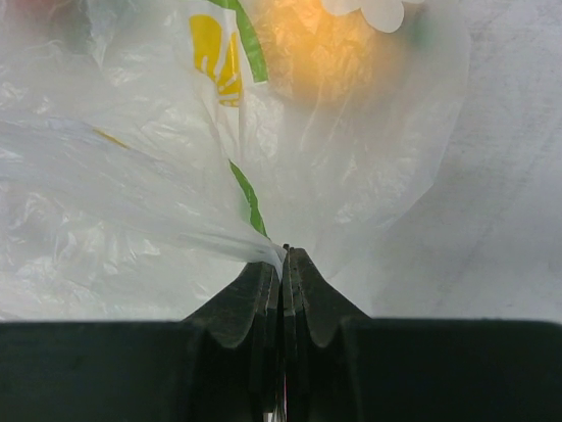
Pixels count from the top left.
Q1. So how far away from us is the orange fruit at (315, 41) in this picture?
A1. It's about 25.2 centimetres away.

Q2. Which one is less deep in the scene, pixel (351, 64) or pixel (550, 169)?
A2. Closer: pixel (550, 169)

Q3. In this picture, how far from the camera is pixel (355, 59)?
A3. Pixel (355, 59) sits about 24.8 centimetres away.

Q4. Please determine whether pixel (502, 22) is closer to the camera than pixel (149, 106). Answer yes or no.
A4. Yes.

Q5. Find the real distance, not the image one, between pixel (502, 22) and the orange fruit at (315, 41).
A5. Somewhere around 10.6 centimetres.

Q6. Camera distance of pixel (285, 88)?
A6. Roughly 26.2 centimetres.

Q7. Could you tell me how far apart pixel (550, 169) and pixel (196, 101) really are?
A7. 22.2 centimetres or so.

